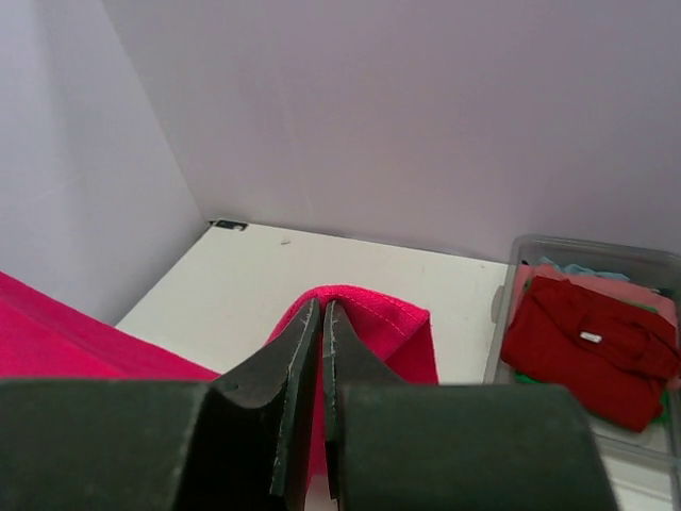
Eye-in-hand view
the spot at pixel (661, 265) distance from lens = 0.773 meters
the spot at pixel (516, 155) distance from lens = 0.774 meters
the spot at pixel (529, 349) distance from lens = 0.680 meters
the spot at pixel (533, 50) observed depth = 0.649 meters
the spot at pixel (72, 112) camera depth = 0.866 meters
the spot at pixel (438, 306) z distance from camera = 0.881 meters
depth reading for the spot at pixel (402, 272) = 0.971 meters
